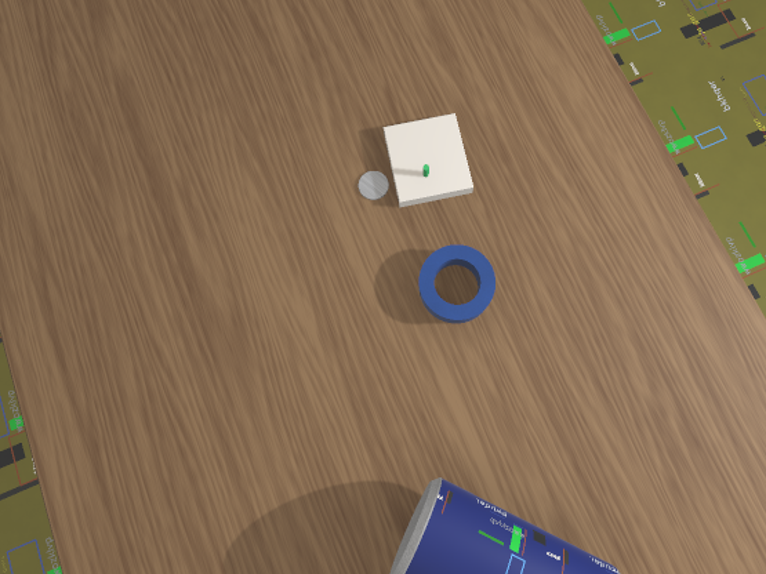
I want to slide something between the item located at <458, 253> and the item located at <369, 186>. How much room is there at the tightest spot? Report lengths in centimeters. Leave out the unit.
6.0

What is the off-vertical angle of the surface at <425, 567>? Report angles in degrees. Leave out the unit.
75

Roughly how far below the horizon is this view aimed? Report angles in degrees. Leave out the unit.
79

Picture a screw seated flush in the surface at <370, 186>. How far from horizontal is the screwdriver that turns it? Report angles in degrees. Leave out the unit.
90

